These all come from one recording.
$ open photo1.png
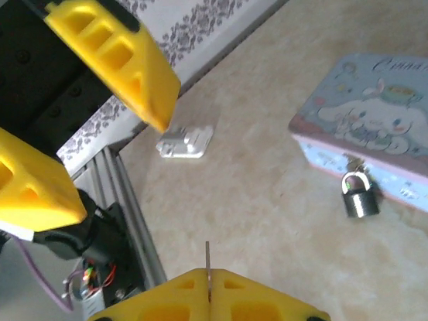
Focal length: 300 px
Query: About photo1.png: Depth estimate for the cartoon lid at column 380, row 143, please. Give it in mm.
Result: 286 mm
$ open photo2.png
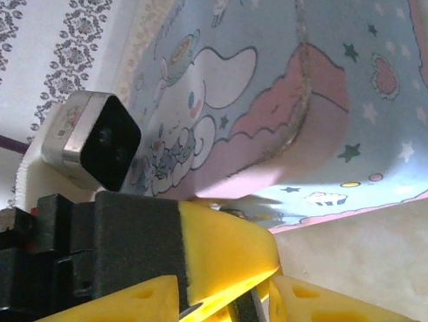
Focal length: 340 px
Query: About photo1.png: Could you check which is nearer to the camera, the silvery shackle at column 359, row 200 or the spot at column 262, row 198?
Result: the silvery shackle at column 359, row 200
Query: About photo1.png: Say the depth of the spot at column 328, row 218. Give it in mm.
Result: 349 mm
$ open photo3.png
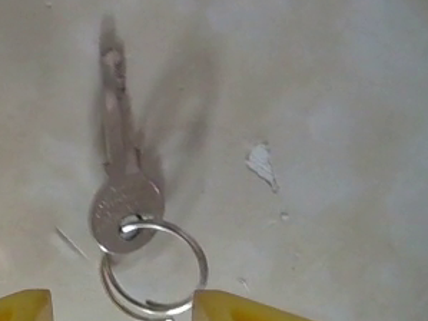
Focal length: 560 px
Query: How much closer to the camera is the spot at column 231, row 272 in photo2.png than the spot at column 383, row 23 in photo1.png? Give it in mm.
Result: 363 mm
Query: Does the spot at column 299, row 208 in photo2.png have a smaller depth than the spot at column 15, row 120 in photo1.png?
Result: yes
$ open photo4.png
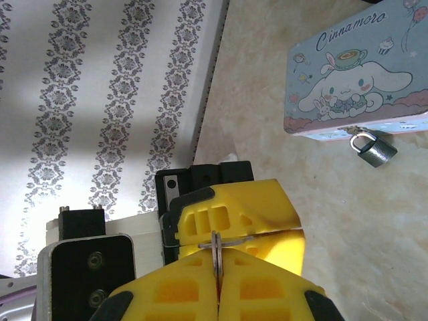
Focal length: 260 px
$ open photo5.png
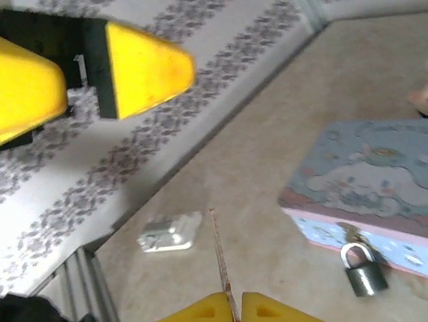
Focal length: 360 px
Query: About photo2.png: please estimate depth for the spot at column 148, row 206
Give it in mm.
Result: 128 mm
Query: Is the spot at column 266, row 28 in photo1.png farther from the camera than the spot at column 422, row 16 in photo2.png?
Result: yes
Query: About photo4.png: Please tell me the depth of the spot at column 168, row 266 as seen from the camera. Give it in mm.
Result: 76 mm
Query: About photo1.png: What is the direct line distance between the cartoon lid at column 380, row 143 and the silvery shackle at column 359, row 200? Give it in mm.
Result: 65 mm
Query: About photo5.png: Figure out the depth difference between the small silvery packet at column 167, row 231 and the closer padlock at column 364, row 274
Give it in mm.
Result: 236 mm
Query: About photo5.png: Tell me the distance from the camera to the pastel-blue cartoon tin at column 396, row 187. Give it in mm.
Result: 302 mm
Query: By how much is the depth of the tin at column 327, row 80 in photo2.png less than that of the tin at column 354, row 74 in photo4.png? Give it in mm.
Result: 197 mm
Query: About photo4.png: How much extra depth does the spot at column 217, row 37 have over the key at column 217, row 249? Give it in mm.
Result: 667 mm
